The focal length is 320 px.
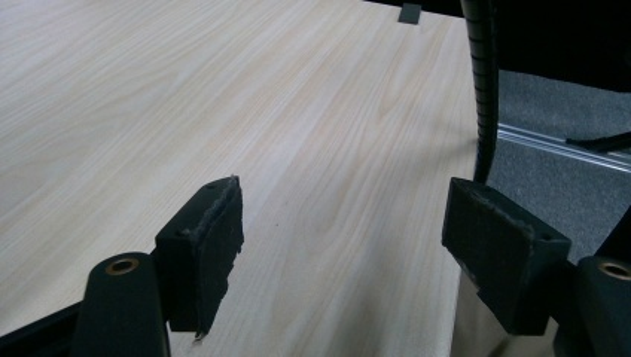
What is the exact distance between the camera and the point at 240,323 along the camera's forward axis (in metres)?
0.138

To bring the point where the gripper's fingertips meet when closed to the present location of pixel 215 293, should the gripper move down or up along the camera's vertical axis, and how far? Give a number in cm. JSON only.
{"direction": "down", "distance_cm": 2.1}

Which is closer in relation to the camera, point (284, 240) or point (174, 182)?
point (284, 240)

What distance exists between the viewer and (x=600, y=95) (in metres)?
1.306

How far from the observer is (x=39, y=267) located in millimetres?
154

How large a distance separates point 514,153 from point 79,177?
1.221 m

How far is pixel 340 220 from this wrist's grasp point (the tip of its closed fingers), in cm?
6.1

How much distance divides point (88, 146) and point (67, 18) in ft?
0.698

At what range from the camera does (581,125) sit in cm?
118.8

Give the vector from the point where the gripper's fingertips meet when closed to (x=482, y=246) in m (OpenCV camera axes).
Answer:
(0.034, 0.010, -0.029)

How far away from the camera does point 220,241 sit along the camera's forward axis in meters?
0.082

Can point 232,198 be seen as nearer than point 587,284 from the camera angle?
No

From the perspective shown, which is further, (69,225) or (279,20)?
(279,20)

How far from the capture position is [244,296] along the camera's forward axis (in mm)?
146

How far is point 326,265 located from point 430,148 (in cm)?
10.8

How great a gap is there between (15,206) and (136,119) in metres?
0.084

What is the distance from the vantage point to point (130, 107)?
0.766 ft

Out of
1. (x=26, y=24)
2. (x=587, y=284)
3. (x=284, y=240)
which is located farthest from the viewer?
(x=26, y=24)

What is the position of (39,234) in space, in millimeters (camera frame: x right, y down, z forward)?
(-143, 29, 165)

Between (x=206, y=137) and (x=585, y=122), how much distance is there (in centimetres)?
147.7

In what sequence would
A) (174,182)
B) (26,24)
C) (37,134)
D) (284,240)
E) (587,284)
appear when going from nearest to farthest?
1. (587,284)
2. (284,240)
3. (174,182)
4. (37,134)
5. (26,24)

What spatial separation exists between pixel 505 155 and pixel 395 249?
1.110 metres

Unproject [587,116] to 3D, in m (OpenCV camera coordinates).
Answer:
(1.035, -0.237, 1.222)

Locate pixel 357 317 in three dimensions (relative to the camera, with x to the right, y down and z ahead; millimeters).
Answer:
(18, 61, 140)

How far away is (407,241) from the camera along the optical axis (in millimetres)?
165

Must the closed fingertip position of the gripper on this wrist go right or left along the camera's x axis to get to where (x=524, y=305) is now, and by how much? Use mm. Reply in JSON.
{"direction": "right", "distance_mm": 37}

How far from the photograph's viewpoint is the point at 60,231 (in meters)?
0.167
